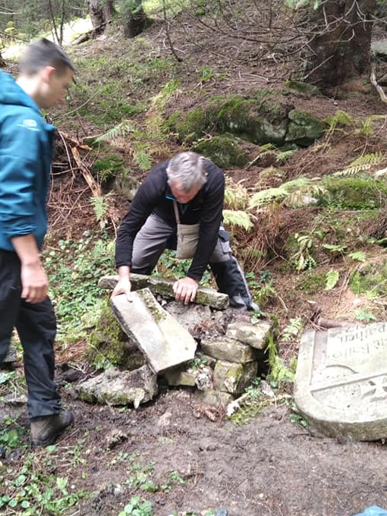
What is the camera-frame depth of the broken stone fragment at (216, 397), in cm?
349.8
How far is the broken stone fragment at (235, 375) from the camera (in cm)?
356.2
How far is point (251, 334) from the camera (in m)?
3.752
